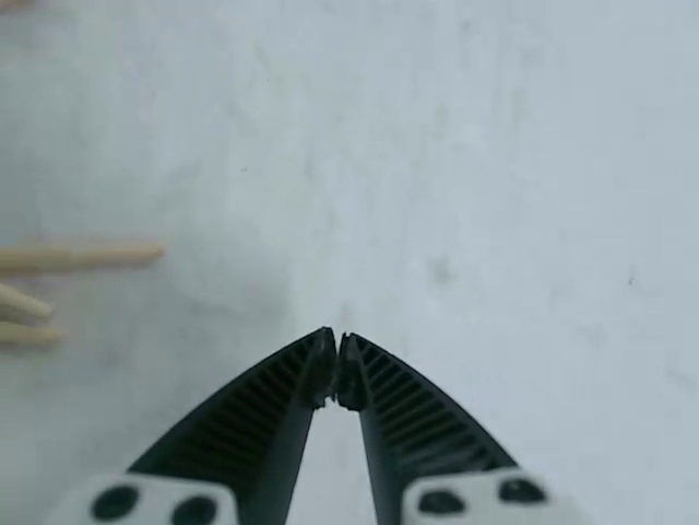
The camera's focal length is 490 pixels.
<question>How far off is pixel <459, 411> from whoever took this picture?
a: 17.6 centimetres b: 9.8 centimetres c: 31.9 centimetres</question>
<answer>b</answer>
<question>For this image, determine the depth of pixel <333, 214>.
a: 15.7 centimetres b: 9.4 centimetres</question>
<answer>a</answer>
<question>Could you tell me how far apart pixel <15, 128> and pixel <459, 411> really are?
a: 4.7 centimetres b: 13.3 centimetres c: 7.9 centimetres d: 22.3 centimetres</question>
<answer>b</answer>
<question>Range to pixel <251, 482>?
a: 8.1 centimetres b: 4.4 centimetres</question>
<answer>a</answer>
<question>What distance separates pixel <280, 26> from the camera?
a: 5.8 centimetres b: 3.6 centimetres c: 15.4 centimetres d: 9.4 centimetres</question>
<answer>c</answer>
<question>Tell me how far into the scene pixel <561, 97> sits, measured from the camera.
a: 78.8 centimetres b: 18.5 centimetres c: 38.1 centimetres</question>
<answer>b</answer>
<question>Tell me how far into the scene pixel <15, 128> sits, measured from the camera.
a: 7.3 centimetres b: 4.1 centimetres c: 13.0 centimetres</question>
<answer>c</answer>
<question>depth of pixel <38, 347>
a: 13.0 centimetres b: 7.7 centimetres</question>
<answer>a</answer>
